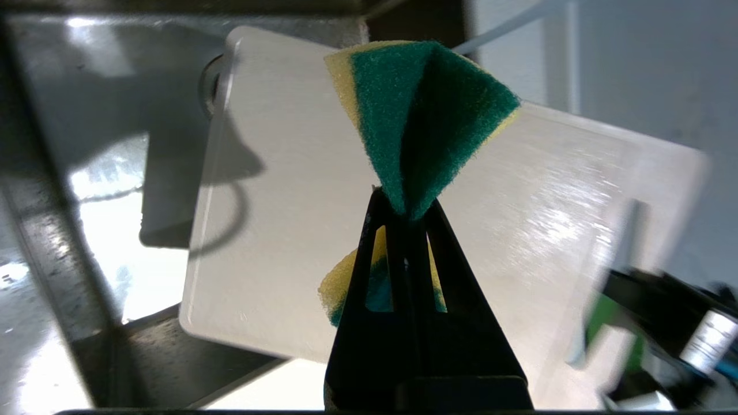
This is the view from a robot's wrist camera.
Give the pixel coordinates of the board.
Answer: column 277, row 202
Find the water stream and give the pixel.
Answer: Not visible.
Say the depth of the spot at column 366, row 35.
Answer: 65.6 cm.
